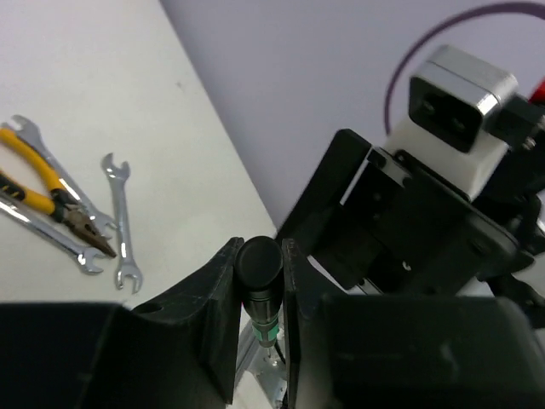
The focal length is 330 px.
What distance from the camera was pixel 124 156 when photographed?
1.499ft

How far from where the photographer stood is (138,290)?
388 mm

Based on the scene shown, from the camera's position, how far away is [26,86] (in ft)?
1.21

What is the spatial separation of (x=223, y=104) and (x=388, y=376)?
33.05 inches

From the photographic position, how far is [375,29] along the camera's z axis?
683 mm

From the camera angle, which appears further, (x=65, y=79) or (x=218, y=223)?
(x=218, y=223)

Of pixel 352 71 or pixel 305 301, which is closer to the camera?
pixel 305 301

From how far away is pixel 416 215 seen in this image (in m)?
0.19

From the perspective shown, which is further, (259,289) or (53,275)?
(53,275)

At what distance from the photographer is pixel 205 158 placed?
0.65 m

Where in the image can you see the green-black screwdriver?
(259,273)

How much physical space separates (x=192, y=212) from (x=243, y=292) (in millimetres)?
434

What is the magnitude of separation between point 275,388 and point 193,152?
42.6 cm

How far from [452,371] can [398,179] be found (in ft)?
0.58

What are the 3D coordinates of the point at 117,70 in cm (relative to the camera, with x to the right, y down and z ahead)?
(-24.9, -21.9, 52.0)

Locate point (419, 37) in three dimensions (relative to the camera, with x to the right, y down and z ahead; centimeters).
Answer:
(29.1, -34.5, 66.3)

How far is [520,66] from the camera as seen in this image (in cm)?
59.8

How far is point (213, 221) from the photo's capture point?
58.4 cm
